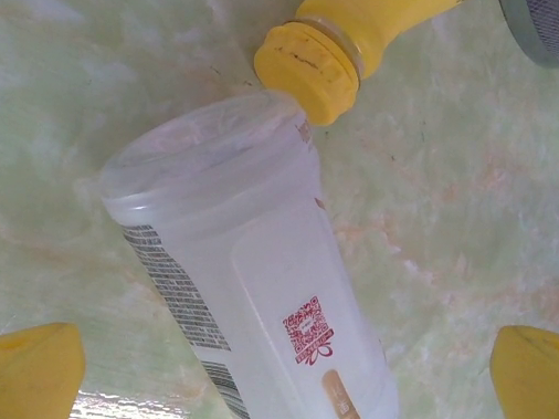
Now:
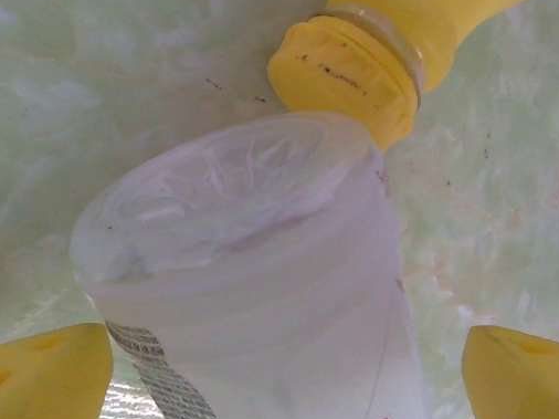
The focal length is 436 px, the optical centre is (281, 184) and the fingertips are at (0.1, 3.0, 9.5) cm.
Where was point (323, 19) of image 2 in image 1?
[293, 24]
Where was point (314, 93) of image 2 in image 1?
[286, 73]
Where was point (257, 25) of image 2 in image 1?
[246, 30]
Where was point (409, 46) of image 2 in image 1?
[352, 45]
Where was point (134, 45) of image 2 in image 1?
[161, 40]
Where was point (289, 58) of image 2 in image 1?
[270, 49]
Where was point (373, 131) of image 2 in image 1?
[328, 99]
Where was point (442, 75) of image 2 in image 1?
[375, 66]
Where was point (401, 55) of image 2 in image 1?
[347, 50]
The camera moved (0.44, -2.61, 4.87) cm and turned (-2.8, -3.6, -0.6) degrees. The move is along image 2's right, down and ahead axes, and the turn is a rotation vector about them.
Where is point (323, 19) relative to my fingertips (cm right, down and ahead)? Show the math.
Same point in image 1: (293, 24)
Lens distortion: small
Corrected for the turn = (293, 24) rotated by (2.8, 3.6, 0.6) degrees = (323, -1)
Disparity in y = -1 - 19 = -20 px
Pixels from centre = -1 - 184 = -185 px
Depth = (focal length * move down - pixels from centre * move ahead) / disparity = (436 * (-2.61) - (-185) * 4.87) / (-20) = (-1137.96 - (-900.95)) / (-20) = -237.01 / (-20) = 11.9 cm
Right of the camera = (x - centre x) * depth / focal length = (323 - 281) * 11.9 / 436 = 1.1 cm
Down from the camera = (y - centre y) * depth / focal length = (19 - 184) * 11.9 / 436 = -4.5 cm
Offset = (right, down, depth) - fingertips = (1.1, -4.5, 11.9) - (0.1, 3.0, 9.5) = (1.0, -7.5, 2.4) cm
Between the fingers? no
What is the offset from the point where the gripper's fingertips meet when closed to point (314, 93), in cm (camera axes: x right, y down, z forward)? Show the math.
Same point in image 1: (286, 73)
Lens distortion: small
Corrected for the turn = (286, 73) rotated by (2.8, 3.6, 0.6) degrees = (315, 50)
Disparity in y = 50 - 93 = -43 px
Pixels from centre = 50 - 184 = -134 px
Depth = (focal length * move down - pixels from centre * move ahead) / disparity = (436 * (-2.61) - (-134) * 4.87) / (-43) = (-1137.96 - (-652.58)) / (-43) = -485.38 / (-43) = 11.3 cm
Right of the camera = (x - centre x) * depth / focal length = (314 - 281) * 11.3 / 436 = 0.9 cm
Down from the camera = (y - centre y) * depth / focal length = (93 - 184) * 11.3 / 436 = -2.4 cm
Offset = (right, down, depth) - fingertips = (0.9, -2.4, 11.3) - (0.1, 3.0, 9.5) = (0.8, -5.4, 1.8) cm
Between the fingers? no
